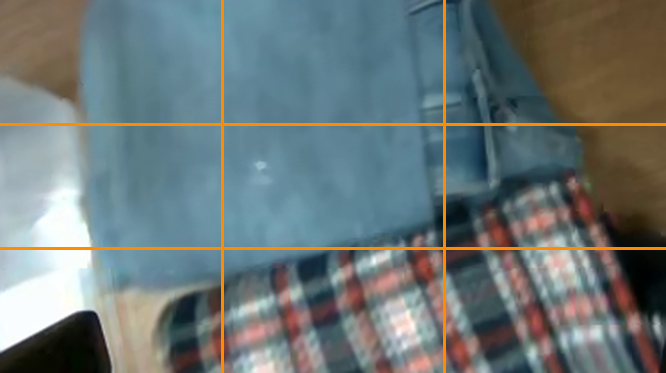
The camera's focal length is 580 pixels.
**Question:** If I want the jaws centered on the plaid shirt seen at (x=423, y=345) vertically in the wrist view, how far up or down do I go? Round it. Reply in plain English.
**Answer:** The plaid shirt seen at (x=423, y=345) is 12 cm down.

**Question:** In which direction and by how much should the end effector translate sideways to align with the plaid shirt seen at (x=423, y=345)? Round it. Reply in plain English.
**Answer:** Best guess: 1 cm to the right.

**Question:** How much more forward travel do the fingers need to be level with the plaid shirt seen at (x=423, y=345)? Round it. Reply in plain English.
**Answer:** Roughly 12 cm.

